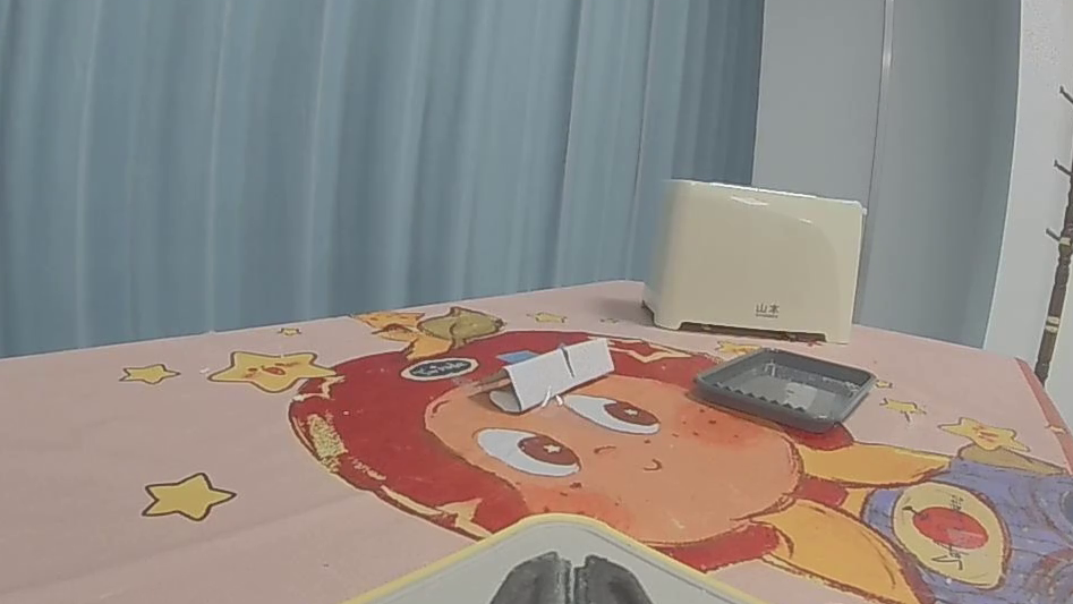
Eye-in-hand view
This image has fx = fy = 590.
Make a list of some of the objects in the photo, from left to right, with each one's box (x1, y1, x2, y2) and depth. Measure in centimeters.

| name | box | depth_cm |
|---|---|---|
| white card | [494, 337, 613, 411] | 36.1 |
| cream toaster | [646, 179, 865, 342] | 60.2 |
| black plastic tray | [693, 349, 875, 432] | 41.7 |

